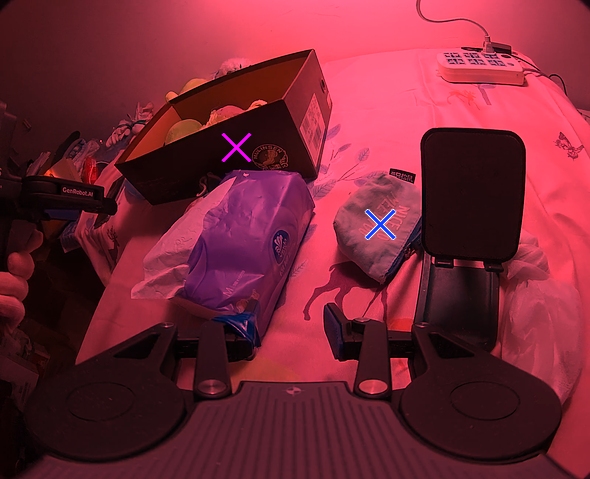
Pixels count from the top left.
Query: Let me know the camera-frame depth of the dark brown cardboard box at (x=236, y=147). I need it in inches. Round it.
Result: 12 inches
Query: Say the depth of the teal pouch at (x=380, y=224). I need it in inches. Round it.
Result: 10 inches
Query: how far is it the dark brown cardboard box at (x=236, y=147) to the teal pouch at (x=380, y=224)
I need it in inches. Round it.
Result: 7 inches
